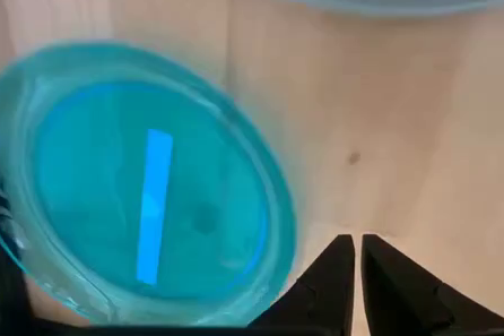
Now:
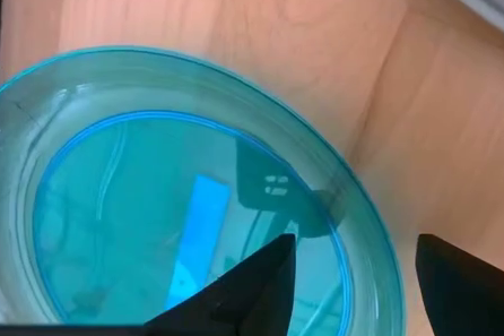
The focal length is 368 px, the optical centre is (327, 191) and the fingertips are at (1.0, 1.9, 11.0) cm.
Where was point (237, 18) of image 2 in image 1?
[127, 6]
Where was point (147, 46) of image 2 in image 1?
[73, 39]
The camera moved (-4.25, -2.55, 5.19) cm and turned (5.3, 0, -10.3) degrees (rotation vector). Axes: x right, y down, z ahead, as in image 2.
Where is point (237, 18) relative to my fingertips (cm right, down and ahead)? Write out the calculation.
Same point in image 1: (127, 6)
Lens distortion: small
Without the rotation = (127, 6) rotated by (-5.3, 0, 10.3) degrees = (168, 16)
Shift in x = 168 − 237 = -69 px
Pixels from centre = 168 − 327 = -159 px
Depth = (focal length × move right − pixels from centre × move ahead) / shift = (368 × (-4.25) − (-159) × 5.19) / (-69) = (-1564 − (-825.21)) / (-69) = -738.79 / (-69) = 10.7 cm
Right of the camera = (x − centre x) × depth / focal length = (237 − 327) × 10.7 / 368 = -2.6 cm
Down from the camera = (y − centre y) × depth / focal length = (18 − 191) × 10.7 / 368 = -5.0 cm
Offset = (right, down, depth) − fingertips = (-2.6, -5.0, 10.7) − (1.0, 1.9, 11.0) = (-3.6, -6.9, -0.3) cm
Would closing now pinch that exact spot? no
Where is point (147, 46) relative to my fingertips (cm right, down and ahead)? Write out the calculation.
Same point in image 1: (73, 39)
Lens distortion: small
Without the rotation = (73, 39) rotated by (-5.3, 0, 10.3) degrees = (110, 37)
Shift in x = 110 − 147 = -37 px
Pixels from centre = 110 − 327 = -217 px
Depth = (focal length × move right − pixels from centre × move ahead) / shift = (368 × (-4.25) − (-217) × 5.19) / (-37) = (-1564 − (-1126.23)) / (-37) = -437.77 / (-37) = 11.8 cm
Right of the camera = (x − centre x) × depth / focal length = (147 − 327) × 11.8 / 368 = -5.8 cm
Down from the camera = (y − centre y) × depth / focal length = (46 − 191) × 11.8 / 368 = -4.6 cm
Offset = (right, down, depth) − fingertips = (-5.8, -4.6, 11.8) − (1.0, 1.9, 11.0) = (-6.8, -6.5, 0.8) cm
Would closing now pinch that exact spot? no
